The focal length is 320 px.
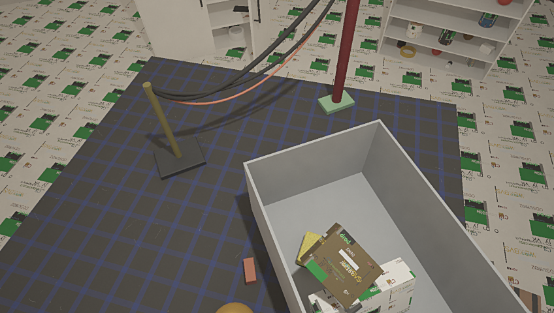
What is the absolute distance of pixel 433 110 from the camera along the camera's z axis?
0.83m

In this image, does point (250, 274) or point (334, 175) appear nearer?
point (250, 274)

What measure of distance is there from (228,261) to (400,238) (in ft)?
1.09

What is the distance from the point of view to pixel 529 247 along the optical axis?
1316mm

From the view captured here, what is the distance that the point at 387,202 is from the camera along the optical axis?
647 mm

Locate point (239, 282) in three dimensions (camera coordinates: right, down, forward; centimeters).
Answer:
(-6.8, 22.9, 59.0)

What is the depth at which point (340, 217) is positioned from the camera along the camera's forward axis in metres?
0.66

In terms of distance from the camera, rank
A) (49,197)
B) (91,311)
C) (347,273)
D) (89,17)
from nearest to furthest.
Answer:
(347,273) < (91,311) < (49,197) < (89,17)

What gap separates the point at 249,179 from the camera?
1.723ft

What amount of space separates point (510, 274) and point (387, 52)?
139.9 centimetres

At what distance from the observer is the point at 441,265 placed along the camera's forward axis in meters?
0.54

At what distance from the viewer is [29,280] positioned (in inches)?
23.64

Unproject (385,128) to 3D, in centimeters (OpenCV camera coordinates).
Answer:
(19.3, -4.9, 57.3)

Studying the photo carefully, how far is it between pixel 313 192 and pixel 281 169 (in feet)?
0.44

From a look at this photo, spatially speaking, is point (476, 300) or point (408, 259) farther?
point (408, 259)

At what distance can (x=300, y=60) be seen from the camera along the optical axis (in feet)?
6.71

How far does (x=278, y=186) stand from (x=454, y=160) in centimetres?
41.8
